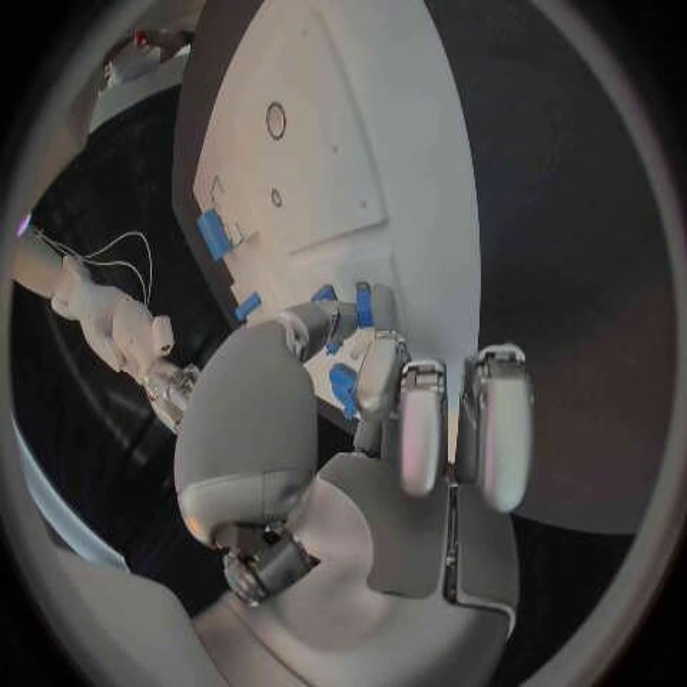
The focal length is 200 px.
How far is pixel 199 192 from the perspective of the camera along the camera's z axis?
0.230 metres

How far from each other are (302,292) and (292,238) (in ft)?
0.166

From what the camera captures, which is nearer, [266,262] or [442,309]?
[442,309]

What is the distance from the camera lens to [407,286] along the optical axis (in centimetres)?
12.0

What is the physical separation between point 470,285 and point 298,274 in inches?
5.88

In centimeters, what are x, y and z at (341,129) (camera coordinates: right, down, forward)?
(-0.3, -9.3, 8.1)

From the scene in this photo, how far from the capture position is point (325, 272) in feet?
0.508

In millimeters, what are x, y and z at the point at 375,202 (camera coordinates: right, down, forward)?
(16, -62, 96)

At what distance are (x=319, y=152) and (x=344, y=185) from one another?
0.024 metres

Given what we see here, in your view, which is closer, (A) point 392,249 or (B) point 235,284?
(A) point 392,249

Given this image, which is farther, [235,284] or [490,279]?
[235,284]

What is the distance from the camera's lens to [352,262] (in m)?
0.130

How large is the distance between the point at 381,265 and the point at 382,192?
3.6 centimetres

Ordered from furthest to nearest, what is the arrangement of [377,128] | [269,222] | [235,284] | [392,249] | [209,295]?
[209,295] > [235,284] > [269,222] > [392,249] > [377,128]

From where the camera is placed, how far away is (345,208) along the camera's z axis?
108mm

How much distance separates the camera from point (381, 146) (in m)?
0.081

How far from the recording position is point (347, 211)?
0.357 ft

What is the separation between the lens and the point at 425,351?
5.44 inches

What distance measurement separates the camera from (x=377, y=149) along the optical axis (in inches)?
3.27

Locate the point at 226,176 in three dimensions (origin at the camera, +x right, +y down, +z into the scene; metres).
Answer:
(-0.128, -0.143, 0.155)

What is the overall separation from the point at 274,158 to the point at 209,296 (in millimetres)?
621

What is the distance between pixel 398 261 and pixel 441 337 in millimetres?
51

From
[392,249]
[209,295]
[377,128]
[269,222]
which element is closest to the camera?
[377,128]
